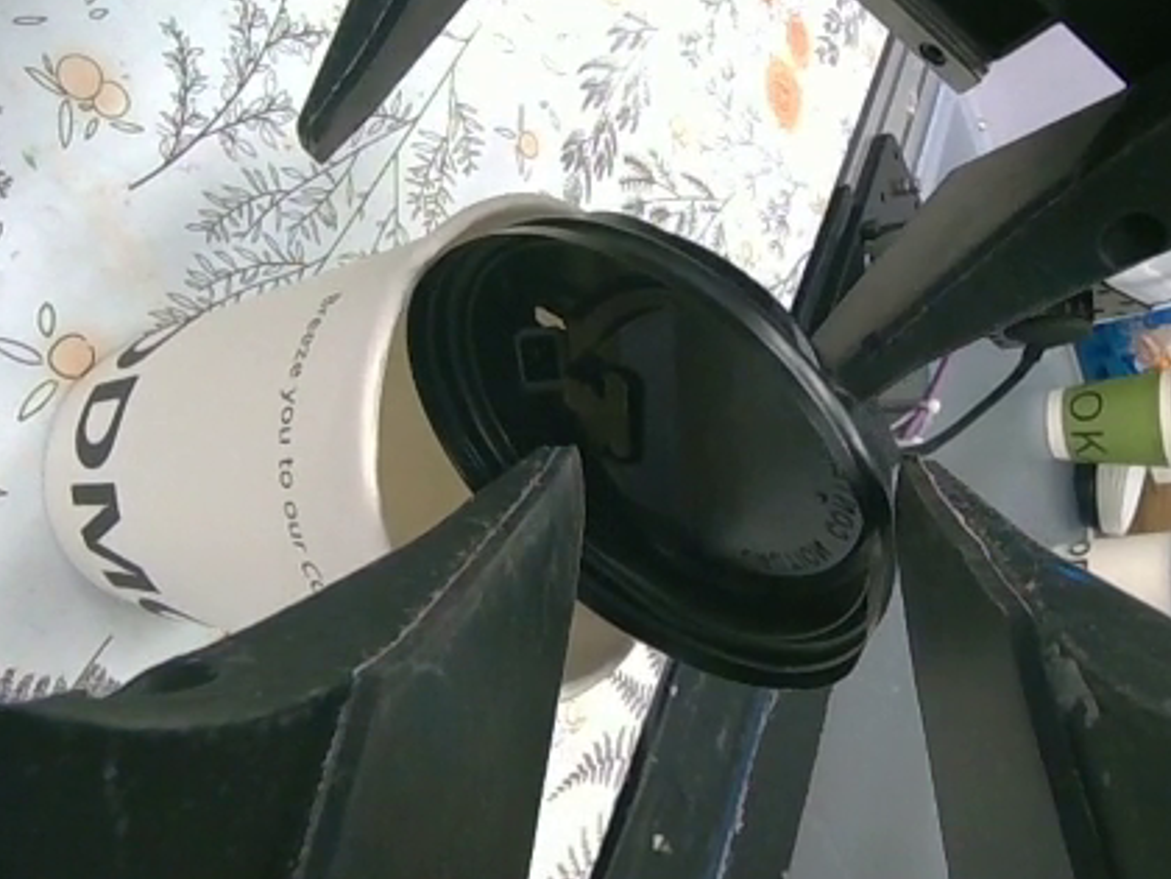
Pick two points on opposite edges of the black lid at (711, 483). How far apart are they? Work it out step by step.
True span ≈ 8.5 cm
Edges: (474, 241), (864, 640)
Apparent span = √((864 - 474)² + (640 - 241)²) = 558 px
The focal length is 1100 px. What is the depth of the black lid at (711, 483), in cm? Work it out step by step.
Depth = focal length · true span / apparent span = 1100 · 8.5 / 558 = 16.8 cm
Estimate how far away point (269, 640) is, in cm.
8.3
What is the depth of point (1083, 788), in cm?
6.8
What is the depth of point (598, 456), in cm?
17.8
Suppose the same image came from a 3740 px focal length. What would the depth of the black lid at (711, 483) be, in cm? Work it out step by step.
Depth = focal length · true span / apparent span = 3740 · 8.5 / 558 = 57.0 cm
